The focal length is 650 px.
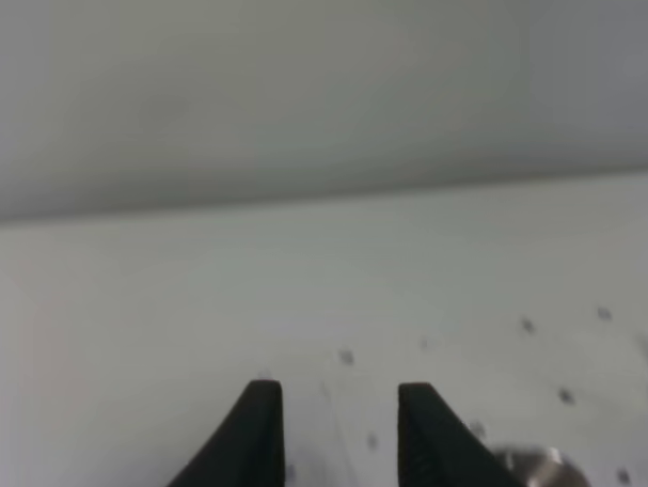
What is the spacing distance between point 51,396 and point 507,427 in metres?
0.326

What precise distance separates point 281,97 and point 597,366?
36.3cm

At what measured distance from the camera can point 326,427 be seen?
46.0 centimetres

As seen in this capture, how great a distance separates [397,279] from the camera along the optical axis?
23.07 inches

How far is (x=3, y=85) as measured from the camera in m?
0.529

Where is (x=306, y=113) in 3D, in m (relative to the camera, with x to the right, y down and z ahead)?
(-0.017, -0.126, 0.630)

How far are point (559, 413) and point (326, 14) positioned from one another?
0.374 meters

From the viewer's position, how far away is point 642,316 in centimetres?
58.5

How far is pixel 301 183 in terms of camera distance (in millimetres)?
695

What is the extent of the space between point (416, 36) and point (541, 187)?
0.241m

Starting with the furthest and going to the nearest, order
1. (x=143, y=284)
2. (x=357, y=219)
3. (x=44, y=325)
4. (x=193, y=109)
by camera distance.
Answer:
1. (x=357, y=219)
2. (x=193, y=109)
3. (x=143, y=284)
4. (x=44, y=325)

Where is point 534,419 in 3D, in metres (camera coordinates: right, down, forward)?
(0.158, 0.132, 0.487)

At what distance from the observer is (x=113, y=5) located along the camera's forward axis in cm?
50.1

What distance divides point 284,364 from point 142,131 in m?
0.255

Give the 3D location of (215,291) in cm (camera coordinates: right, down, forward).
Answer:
(-9.2, 4.0, 54.8)

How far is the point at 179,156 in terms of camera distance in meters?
0.624

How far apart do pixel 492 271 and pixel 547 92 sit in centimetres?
21.6

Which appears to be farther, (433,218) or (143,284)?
(433,218)

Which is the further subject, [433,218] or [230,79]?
[433,218]

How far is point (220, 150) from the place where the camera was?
0.632 meters

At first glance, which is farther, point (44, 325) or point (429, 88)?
point (429, 88)

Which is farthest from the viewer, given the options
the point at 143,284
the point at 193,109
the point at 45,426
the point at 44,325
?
the point at 193,109

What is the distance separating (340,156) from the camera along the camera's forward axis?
0.684 metres
